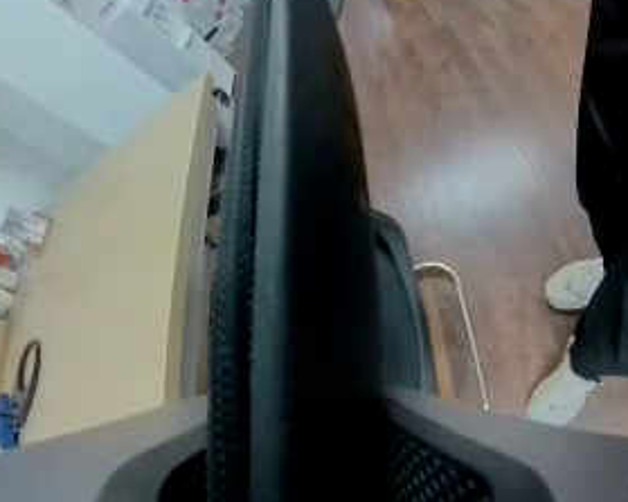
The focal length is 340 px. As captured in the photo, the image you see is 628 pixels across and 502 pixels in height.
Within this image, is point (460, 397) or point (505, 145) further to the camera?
point (505, 145)

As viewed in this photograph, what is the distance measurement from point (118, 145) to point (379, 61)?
47.64 inches

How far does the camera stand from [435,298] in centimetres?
100.7

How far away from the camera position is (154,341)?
0.421 metres

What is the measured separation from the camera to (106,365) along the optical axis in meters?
0.471

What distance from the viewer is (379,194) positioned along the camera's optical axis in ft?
3.982

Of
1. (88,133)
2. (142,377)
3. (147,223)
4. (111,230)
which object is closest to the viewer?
(142,377)

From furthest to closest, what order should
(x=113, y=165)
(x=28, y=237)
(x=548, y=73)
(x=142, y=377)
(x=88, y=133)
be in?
(x=88, y=133), (x=548, y=73), (x=28, y=237), (x=113, y=165), (x=142, y=377)

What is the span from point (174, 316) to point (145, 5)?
1879 millimetres

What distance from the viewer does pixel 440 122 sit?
1.153 meters

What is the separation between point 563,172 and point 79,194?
4.603 ft

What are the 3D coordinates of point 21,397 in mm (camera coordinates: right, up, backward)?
(-674, -357, -617)

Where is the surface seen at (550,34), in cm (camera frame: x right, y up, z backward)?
(91.0, 80.6, -97.7)

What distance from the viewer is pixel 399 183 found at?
1179 millimetres

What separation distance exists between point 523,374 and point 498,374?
0.066 m

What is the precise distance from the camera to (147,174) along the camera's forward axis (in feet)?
1.941

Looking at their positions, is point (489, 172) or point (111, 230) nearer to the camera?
point (111, 230)

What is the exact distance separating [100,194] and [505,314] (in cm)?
109.5

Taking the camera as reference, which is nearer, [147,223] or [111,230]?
[147,223]

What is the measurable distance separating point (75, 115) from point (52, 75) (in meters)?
0.194

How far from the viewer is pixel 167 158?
565 millimetres

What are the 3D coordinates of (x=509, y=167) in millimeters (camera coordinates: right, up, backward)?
(627, 257, -967)

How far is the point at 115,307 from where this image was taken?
0.504 m
